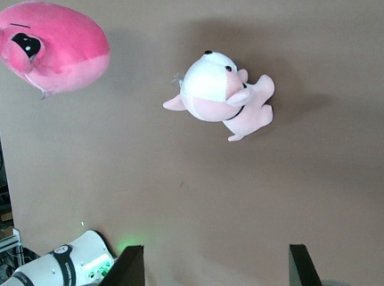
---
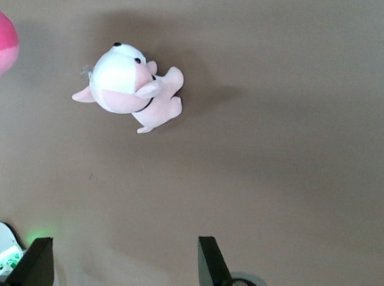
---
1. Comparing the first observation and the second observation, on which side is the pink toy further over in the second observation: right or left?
left
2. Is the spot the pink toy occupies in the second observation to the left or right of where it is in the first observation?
left
